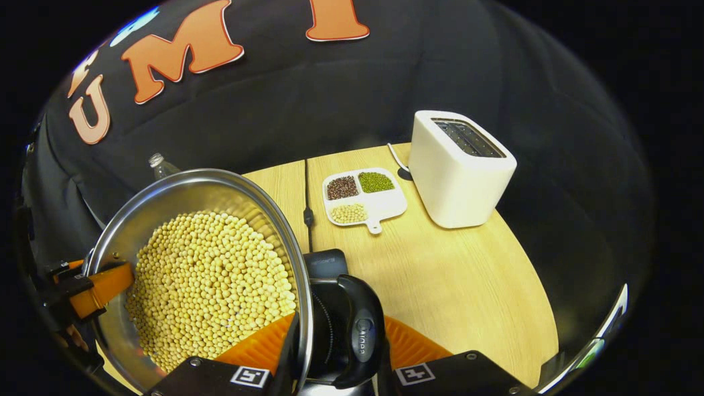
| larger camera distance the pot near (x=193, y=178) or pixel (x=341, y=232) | pixel (x=341, y=232) |
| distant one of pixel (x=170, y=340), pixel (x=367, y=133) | pixel (x=367, y=133) |
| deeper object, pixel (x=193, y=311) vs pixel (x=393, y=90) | pixel (x=393, y=90) |
